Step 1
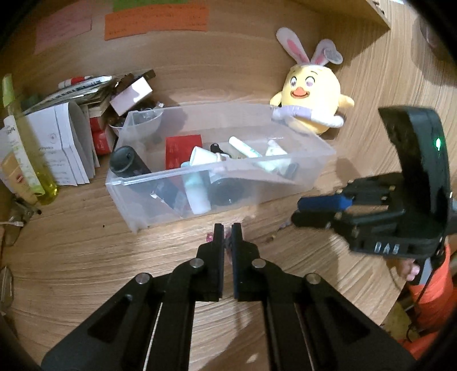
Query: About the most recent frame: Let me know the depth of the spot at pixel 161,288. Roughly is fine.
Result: approx. 7 cm
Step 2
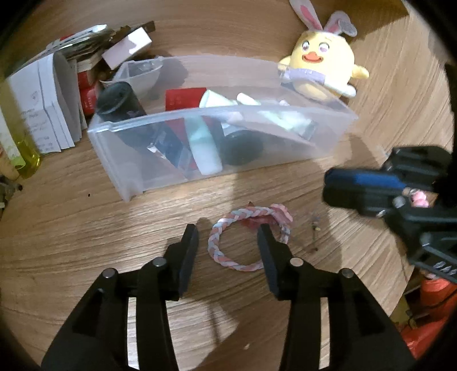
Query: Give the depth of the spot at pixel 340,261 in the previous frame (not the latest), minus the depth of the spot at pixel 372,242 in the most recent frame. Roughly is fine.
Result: 2 cm
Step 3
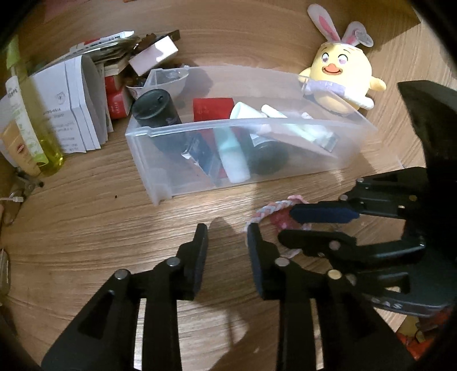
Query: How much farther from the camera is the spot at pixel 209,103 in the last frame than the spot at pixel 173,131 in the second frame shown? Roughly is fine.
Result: 11 cm
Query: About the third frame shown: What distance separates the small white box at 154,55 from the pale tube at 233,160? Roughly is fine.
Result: approx. 21 cm
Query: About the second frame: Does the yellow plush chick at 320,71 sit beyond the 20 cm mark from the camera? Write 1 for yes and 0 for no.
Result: 1
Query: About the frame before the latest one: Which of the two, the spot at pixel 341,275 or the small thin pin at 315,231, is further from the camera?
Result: the small thin pin at 315,231
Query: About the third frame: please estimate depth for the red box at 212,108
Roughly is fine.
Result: approx. 21 cm
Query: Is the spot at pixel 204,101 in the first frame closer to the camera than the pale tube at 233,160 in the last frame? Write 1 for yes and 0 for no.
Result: 0
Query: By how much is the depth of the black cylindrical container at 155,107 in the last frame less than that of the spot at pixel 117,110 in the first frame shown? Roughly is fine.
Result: 14 cm
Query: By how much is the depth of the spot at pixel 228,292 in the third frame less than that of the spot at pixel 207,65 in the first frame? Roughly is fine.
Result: 20 cm
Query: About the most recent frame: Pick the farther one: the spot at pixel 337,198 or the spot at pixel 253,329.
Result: the spot at pixel 337,198
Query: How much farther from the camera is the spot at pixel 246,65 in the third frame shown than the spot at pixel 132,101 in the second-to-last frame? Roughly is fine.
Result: 23 cm
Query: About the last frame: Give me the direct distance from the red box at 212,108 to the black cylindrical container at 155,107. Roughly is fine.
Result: approx. 13 cm
